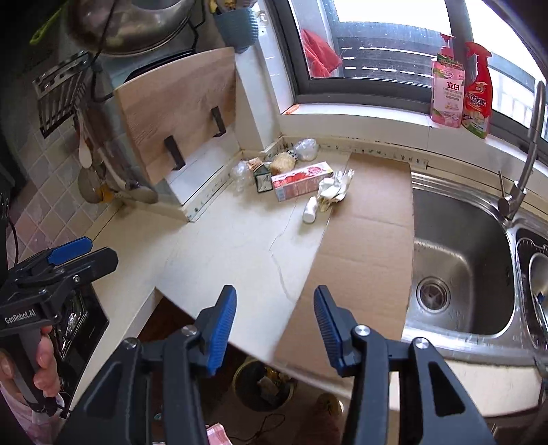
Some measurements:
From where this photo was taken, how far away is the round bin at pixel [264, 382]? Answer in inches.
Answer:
Depth: 30.3 in.
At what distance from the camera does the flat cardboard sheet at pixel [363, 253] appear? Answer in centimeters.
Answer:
Estimated at 31.4 cm.
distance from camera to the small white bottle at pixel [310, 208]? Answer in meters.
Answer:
The camera is 0.382 m from the small white bottle at pixel [310, 208].
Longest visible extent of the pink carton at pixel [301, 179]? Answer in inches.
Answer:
Roughly 5.3 in at its longest.
